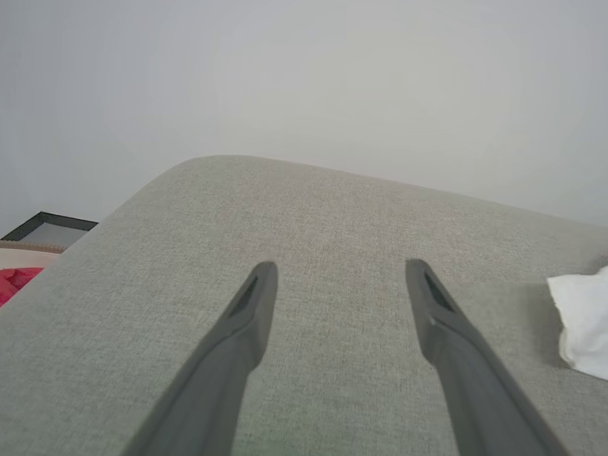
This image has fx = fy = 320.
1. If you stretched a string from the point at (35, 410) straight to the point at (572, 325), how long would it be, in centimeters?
32.6
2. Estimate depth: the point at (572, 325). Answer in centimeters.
19.6
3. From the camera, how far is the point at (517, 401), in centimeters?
5.7
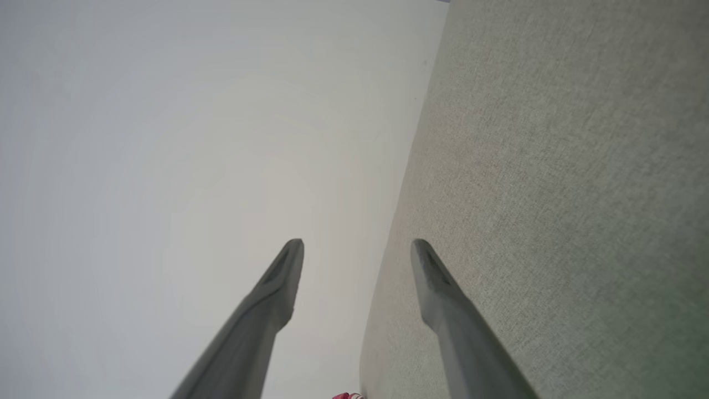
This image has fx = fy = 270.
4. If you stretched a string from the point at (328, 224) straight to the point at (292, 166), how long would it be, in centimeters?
16.1
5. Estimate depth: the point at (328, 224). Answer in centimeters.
64.7
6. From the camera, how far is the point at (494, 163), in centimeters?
19.0
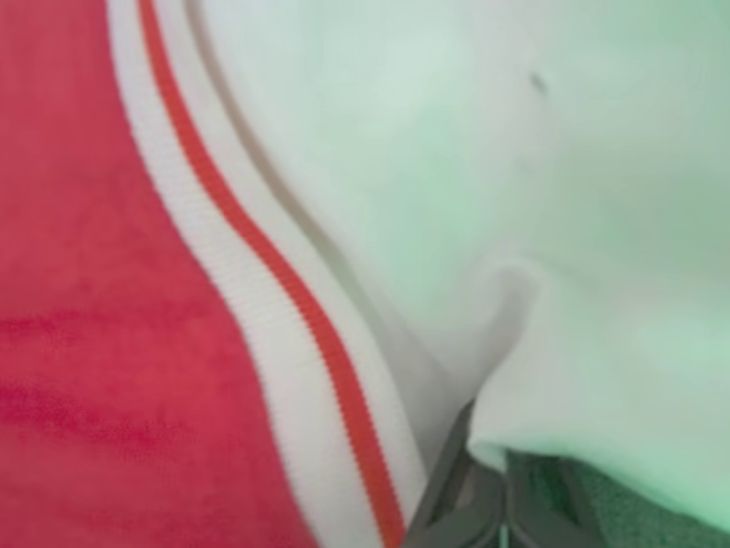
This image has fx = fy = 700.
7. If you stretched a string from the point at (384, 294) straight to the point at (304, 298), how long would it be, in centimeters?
1.2
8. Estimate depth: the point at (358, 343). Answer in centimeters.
10.1
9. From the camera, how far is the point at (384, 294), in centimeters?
10.1
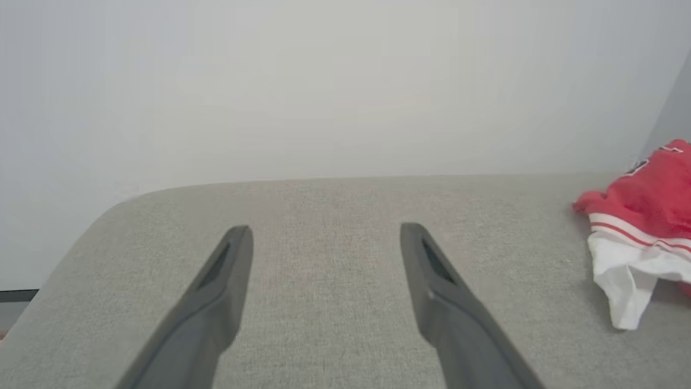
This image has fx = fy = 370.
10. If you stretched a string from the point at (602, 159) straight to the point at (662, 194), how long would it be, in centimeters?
48.6
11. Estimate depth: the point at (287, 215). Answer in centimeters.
38.2
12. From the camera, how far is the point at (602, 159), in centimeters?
73.4
